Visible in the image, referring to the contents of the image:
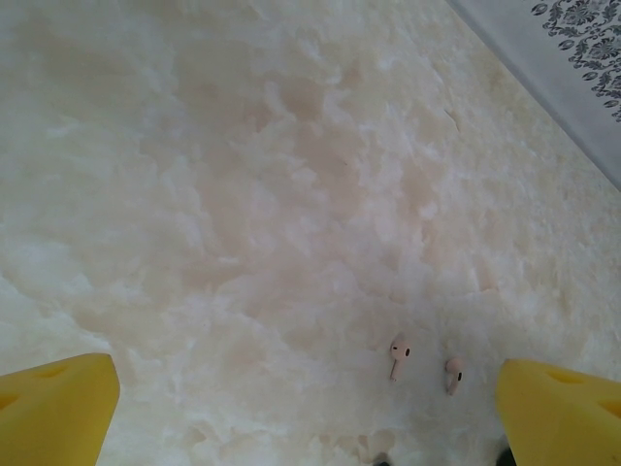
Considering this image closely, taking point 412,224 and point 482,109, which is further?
point 482,109

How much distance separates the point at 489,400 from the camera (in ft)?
1.24

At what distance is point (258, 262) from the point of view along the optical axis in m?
0.26

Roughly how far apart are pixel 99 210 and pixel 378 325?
21.9 cm

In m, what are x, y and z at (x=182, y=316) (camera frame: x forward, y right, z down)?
(0.231, -0.073, 0.048)

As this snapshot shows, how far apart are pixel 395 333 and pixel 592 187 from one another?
420mm

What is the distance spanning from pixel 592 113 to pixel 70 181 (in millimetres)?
613

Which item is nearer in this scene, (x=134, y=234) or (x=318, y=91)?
(x=134, y=234)

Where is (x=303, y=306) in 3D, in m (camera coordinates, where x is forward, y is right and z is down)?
(0.275, -0.001, 0.050)

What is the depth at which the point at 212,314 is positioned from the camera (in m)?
0.24

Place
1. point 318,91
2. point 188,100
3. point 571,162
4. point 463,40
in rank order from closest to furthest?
point 188,100, point 318,91, point 463,40, point 571,162

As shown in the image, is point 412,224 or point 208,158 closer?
point 208,158

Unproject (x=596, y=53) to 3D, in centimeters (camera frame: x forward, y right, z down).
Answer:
(43.2, 33.5, -20.9)

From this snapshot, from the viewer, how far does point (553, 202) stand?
1.550 feet

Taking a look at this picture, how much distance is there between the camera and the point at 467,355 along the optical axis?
36.5cm

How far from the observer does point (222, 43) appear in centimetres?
25.8

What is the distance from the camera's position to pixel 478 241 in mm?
388

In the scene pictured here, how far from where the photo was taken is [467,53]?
402mm

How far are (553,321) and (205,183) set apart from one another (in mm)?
438

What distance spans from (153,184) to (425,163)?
242mm

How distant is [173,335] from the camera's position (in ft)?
0.75

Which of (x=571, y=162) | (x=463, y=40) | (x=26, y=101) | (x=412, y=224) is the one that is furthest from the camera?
(x=571, y=162)

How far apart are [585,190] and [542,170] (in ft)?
0.37
